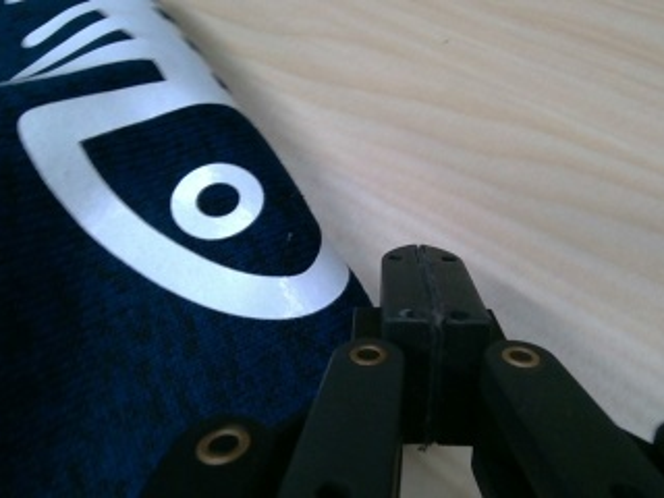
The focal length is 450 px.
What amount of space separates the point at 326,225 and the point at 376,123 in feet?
0.13

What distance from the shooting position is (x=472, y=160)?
139mm

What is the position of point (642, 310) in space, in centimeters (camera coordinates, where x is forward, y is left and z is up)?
(11.0, -8.1, -1.6)

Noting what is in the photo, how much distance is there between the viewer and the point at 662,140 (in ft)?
0.42

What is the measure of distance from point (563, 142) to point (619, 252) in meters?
0.04

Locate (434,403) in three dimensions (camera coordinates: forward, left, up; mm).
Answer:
(76, -18, -27)

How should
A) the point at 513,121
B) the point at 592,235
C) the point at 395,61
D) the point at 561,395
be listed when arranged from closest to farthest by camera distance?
the point at 561,395, the point at 592,235, the point at 513,121, the point at 395,61

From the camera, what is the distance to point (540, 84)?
0.475 ft

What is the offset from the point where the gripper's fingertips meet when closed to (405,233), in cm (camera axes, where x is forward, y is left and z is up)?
(2.4, -0.3, 1.1)

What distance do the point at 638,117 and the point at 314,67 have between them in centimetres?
11.2

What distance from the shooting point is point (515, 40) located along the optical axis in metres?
0.15

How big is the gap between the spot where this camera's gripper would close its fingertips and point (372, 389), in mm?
51

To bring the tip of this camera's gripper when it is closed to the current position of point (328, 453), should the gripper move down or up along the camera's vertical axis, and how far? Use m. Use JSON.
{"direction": "down", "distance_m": 0.018}

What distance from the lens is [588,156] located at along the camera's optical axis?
0.13 m

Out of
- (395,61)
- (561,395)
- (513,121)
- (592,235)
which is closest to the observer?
(561,395)

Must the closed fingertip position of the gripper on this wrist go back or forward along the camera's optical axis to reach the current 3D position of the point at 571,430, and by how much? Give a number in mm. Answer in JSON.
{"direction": "back", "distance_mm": 58}

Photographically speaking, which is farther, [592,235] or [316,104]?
[316,104]

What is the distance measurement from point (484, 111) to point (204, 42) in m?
0.12

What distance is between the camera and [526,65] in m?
0.15

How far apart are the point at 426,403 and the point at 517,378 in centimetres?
1.8

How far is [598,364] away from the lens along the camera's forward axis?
0.11 metres

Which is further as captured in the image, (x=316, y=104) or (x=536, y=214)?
(x=316, y=104)

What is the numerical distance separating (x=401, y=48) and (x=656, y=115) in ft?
0.29

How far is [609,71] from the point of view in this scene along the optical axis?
0.14 metres

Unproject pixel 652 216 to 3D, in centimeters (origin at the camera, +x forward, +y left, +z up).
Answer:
(11.9, -9.0, 0.9)

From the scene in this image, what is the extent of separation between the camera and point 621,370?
10.6 centimetres

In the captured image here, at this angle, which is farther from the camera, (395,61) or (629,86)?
(395,61)
